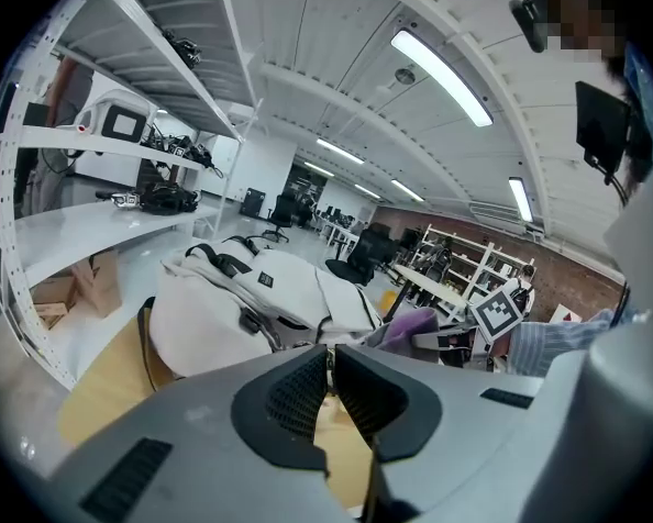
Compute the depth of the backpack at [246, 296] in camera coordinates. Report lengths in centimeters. 24.9 cm
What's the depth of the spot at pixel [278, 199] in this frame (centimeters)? 375.5 cm
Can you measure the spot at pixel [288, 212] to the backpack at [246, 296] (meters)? 3.879 m
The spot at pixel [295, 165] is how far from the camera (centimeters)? 519.8 cm
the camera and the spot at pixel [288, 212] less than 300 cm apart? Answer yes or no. No
